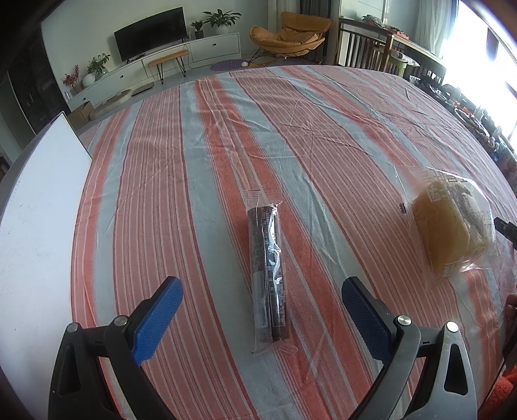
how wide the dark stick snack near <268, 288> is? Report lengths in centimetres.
About 1.8cm
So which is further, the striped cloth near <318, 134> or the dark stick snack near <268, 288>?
The striped cloth
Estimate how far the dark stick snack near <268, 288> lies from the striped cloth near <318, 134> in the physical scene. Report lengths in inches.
About 6.7in
